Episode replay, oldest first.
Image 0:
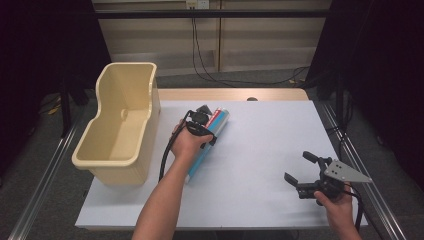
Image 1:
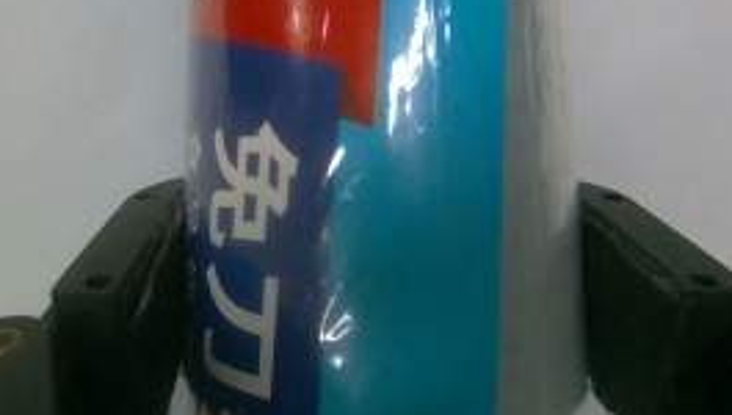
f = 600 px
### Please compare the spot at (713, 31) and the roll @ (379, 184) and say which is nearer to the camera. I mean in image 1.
The roll @ (379, 184) sits closer.

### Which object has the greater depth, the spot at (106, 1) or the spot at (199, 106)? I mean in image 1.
The spot at (106, 1) is further.

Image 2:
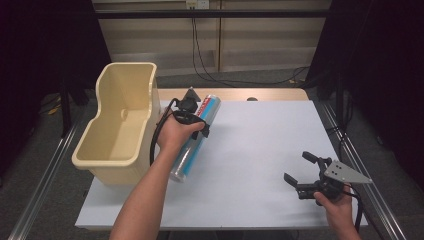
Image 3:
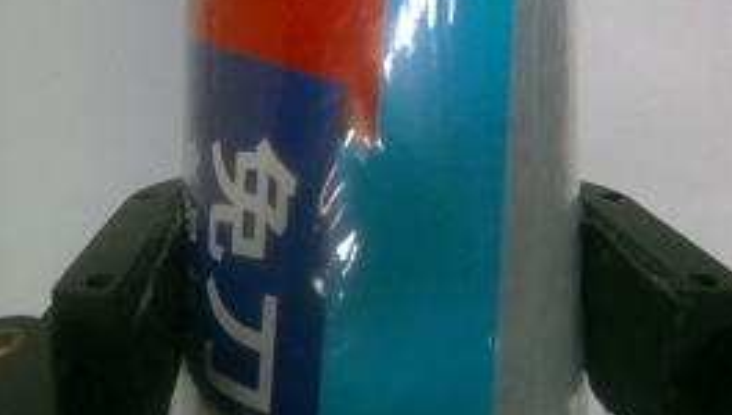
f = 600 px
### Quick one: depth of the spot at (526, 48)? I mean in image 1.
It's roughly 7.1cm from the lens.

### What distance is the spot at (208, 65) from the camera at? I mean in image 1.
Estimated at 7.5cm.

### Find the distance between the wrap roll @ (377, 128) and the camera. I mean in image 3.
About 6.8cm.

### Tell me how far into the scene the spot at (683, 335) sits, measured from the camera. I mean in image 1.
Roughly 7.3cm.

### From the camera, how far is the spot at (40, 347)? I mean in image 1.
Close to 6.3cm.

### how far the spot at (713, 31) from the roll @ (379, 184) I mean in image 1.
The distance is about 12.2cm.

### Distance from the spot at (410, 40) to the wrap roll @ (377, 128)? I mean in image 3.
Roughly 1.1cm in a straight line.

